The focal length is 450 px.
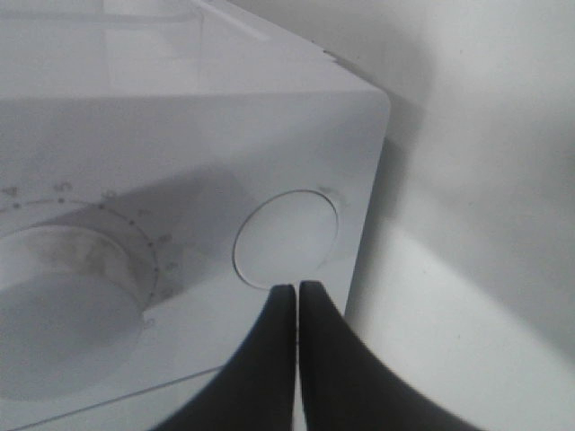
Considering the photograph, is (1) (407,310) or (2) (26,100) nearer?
(2) (26,100)

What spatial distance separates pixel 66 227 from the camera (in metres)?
0.101

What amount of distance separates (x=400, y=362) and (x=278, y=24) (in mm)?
169

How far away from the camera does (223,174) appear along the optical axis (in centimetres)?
11.3

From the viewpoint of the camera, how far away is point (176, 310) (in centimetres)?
12.8

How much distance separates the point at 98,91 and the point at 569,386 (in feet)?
0.421

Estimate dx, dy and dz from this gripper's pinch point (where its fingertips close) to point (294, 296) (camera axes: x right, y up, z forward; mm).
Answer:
(1, 8, -12)

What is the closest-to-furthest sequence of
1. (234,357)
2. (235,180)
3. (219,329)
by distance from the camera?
(234,357), (235,180), (219,329)

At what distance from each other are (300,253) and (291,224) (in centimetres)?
1.2

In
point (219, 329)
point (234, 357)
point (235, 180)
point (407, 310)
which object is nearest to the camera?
point (234, 357)

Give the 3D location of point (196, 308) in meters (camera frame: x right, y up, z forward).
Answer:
(-0.027, -0.032, 0.131)

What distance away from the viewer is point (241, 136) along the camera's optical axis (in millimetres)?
111

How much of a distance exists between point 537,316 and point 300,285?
61mm

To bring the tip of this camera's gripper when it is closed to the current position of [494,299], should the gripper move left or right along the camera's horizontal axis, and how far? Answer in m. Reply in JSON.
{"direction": "right", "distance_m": 0.057}

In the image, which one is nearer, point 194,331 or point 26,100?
point 26,100

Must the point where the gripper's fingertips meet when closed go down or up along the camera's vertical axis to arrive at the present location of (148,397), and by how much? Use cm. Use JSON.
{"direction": "down", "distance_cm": 3.0}

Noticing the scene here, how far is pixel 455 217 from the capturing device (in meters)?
0.136

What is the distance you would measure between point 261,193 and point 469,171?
0.060 metres

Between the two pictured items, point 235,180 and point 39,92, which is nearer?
point 39,92

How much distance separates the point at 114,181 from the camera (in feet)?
0.334

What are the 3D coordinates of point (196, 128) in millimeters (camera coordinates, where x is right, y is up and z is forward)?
(-21, 16, 105)

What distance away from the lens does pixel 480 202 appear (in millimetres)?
127

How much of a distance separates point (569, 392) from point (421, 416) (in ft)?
0.232

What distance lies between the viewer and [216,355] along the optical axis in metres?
0.144

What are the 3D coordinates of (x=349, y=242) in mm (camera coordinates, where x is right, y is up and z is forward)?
(20, -14, 146)

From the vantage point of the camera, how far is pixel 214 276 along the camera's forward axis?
128mm

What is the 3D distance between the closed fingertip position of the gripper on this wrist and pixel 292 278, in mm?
23
